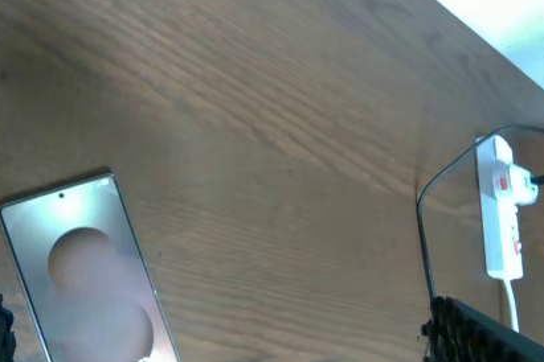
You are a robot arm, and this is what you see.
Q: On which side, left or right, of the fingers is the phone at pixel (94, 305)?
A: left
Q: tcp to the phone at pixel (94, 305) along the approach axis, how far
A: roughly 140 mm
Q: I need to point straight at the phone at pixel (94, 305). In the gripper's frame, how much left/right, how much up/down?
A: 86 mm to the left, 130 mm down
